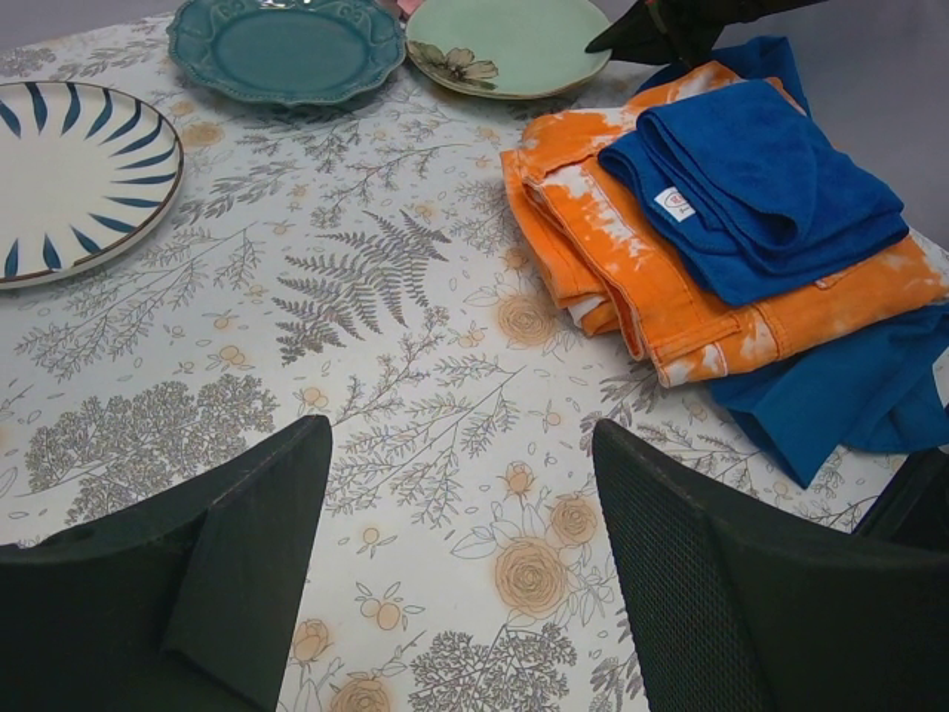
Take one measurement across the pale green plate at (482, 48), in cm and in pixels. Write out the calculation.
True size ≈ 17.4 cm
Edge pixels: (409, 49), (583, 49)
Apparent size = 583 - 409 = 174 px
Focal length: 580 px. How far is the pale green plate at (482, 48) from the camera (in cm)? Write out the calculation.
Depth = focal length × true size / apparent size = 580 × 17.4 / 174 = 58.0 cm
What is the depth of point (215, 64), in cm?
49.2
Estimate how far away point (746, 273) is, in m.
0.362
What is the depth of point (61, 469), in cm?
30.8
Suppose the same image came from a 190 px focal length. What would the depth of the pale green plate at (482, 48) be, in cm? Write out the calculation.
Depth = focal length × true size / apparent size = 190 × 17.4 / 174 = 19.0 cm
